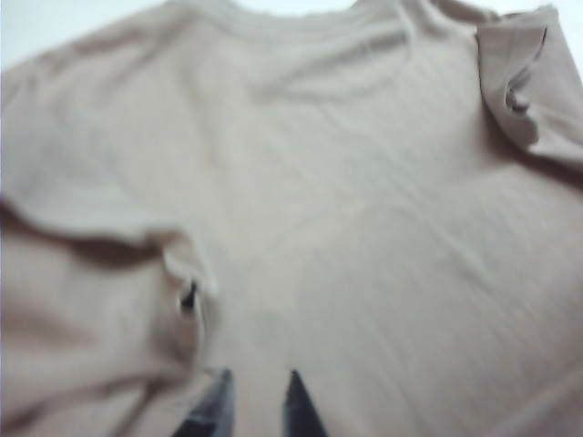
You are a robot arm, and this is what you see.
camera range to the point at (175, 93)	25.4cm
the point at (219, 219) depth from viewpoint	23.6cm
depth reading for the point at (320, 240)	25.3cm
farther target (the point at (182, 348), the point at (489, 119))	the point at (489, 119)
